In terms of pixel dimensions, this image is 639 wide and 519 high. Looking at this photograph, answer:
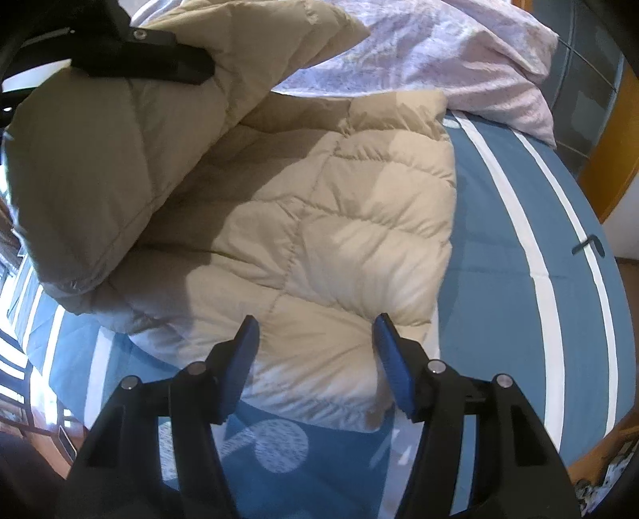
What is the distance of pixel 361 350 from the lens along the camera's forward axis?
123mm

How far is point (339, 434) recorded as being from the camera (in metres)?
0.128

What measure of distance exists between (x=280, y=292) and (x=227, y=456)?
4.76 inches

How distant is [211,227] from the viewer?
147 millimetres

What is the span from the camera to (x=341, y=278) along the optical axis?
0.134m

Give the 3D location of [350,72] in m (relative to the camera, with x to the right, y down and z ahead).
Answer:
(0.053, -0.328, 0.330)

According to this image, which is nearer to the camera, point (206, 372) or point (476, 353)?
point (206, 372)

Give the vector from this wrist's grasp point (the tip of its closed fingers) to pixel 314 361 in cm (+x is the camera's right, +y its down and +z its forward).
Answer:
(-0.4, 1.4, -1.2)

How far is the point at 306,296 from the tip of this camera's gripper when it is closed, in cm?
2.1

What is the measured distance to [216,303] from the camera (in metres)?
0.128

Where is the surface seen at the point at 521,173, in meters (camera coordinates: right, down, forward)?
(0.279, -0.123, 0.237)

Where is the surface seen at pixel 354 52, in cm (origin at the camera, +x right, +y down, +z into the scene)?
(5.9, -35.0, 29.8)

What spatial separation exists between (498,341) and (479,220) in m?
0.117

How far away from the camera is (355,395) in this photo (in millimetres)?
110

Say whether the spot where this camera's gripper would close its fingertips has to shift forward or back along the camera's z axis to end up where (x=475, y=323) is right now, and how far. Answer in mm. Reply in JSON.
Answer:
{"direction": "forward", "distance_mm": 30}

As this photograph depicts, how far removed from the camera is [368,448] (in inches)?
4.76

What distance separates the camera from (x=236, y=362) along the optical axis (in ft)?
0.264

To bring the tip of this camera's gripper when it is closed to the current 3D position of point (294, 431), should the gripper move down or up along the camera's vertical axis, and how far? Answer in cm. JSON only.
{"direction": "down", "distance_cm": 7.1}

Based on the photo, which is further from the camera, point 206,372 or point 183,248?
point 183,248

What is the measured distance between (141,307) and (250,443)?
0.368 feet

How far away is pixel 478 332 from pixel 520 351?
49mm

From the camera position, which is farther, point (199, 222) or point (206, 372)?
point (199, 222)

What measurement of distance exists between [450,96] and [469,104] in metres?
0.043

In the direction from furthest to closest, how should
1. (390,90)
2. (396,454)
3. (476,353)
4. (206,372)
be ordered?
(390,90) > (476,353) > (396,454) > (206,372)

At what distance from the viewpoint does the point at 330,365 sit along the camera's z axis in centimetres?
11.7

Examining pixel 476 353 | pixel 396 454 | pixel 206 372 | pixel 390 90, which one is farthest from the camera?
pixel 390 90

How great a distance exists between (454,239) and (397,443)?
0.170m
